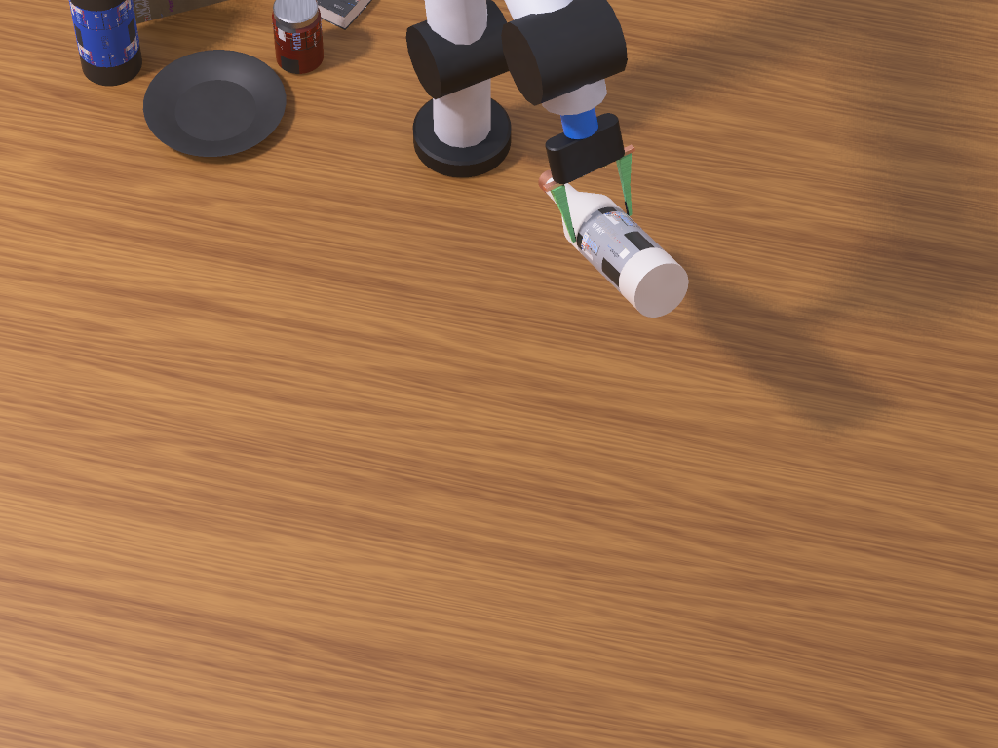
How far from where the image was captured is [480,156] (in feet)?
11.621

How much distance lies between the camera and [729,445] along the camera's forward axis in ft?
10.836

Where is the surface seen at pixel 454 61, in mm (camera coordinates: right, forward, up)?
(-59, 3390, 418)

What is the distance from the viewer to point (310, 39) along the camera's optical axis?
3620mm

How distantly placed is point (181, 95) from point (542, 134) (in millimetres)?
523

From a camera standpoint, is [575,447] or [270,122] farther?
[270,122]

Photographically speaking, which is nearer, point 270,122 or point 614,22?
point 614,22

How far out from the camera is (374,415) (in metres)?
3.328

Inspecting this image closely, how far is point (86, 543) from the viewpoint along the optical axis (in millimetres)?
3211

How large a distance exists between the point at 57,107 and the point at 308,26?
1.253ft

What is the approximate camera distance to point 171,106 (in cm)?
363.1

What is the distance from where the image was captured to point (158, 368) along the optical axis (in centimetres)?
337.0

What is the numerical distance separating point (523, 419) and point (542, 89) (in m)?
0.519

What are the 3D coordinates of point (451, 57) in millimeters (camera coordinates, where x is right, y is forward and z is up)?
(-63, 3388, 423)

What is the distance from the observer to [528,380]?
132.36 inches

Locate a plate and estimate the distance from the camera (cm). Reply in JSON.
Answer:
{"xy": [214, 103], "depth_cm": 363.8}

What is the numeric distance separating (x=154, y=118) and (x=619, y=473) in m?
0.876

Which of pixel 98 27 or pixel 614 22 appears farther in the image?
pixel 98 27
